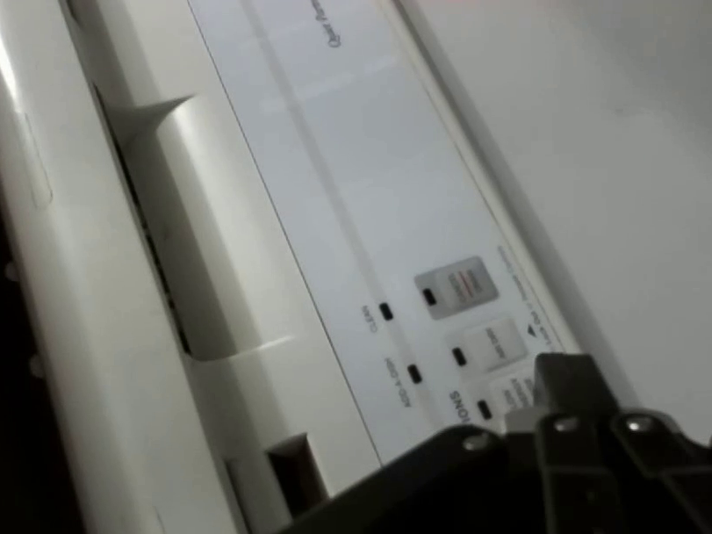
Query: Suppose you trimmed away the left half of the picture. Would most of the light button located at (x=510, y=391) remain?
Result: yes
Query: Reading the picture upward from its lower edge, which comes last, the grey button located at (x=456, y=287) or the light button located at (x=510, y=391)?
Result: the grey button
